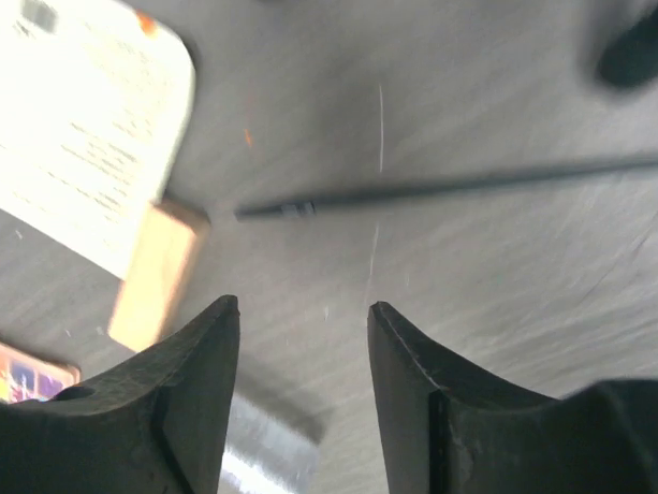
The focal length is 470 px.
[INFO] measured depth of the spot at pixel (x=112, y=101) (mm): 193
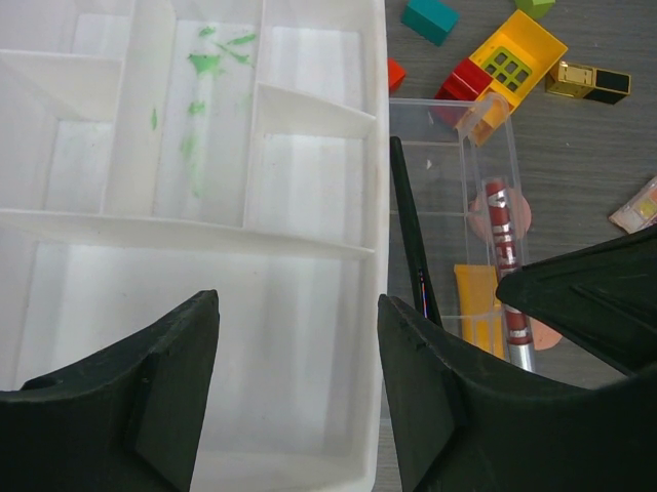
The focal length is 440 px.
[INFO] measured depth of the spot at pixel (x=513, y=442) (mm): 56
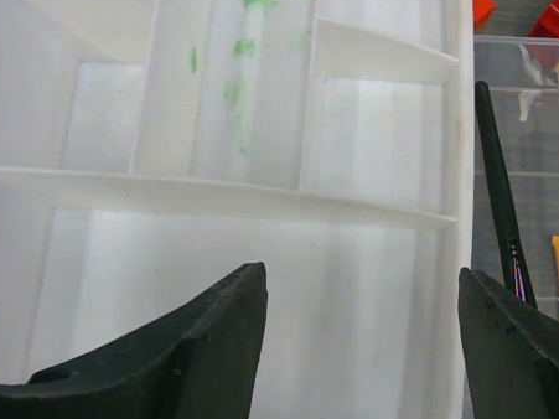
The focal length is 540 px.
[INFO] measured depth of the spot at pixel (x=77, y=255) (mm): 220
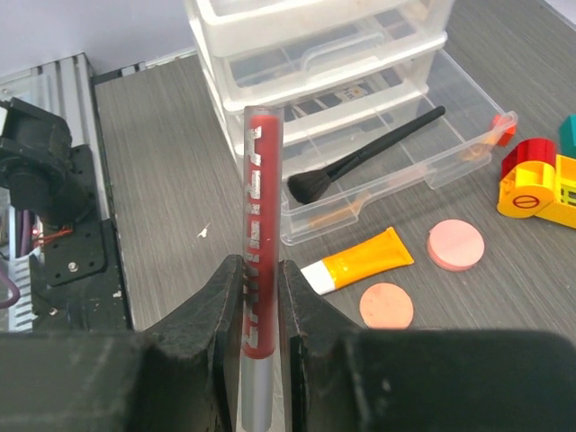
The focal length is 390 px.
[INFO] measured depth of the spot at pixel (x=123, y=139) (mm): 537
